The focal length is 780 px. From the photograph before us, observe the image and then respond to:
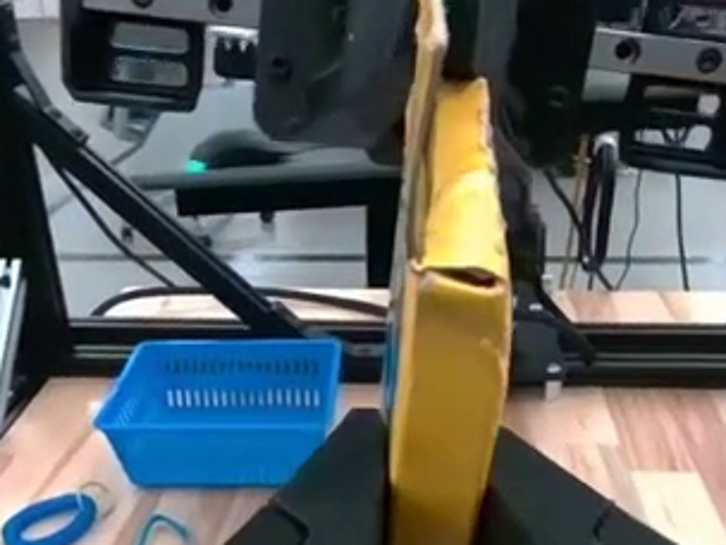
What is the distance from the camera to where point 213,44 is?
8.04 inches

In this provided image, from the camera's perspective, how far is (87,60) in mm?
202

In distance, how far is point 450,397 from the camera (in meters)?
0.078

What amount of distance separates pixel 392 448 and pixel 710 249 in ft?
10.706

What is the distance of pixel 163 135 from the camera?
1.069 m

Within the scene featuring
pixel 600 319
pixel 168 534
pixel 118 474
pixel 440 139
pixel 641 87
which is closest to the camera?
pixel 440 139

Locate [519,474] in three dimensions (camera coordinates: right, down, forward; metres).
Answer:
(0.016, 0.021, 0.082)

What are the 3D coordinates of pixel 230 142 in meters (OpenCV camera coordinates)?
(-0.168, -0.163, 0.985)

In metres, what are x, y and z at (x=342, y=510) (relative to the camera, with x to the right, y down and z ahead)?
(-0.002, 0.023, 0.073)

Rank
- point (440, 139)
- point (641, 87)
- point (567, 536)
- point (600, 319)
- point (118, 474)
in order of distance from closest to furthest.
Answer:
point (567, 536) < point (440, 139) < point (641, 87) < point (118, 474) < point (600, 319)

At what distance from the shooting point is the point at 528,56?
18.1 cm

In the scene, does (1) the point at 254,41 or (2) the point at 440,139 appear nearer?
(2) the point at 440,139

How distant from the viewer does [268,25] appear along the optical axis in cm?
17.9

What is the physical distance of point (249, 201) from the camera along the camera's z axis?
3.209ft

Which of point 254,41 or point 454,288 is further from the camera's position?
point 254,41

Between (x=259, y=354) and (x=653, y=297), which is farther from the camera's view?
(x=653, y=297)

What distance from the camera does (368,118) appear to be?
0.172m

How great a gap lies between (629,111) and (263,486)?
1.242 ft

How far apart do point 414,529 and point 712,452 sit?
1.696 ft

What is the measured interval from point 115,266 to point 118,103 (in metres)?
2.720

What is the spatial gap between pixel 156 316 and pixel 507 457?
636 mm

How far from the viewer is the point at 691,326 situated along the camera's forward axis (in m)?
0.657

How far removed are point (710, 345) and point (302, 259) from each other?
2159 mm
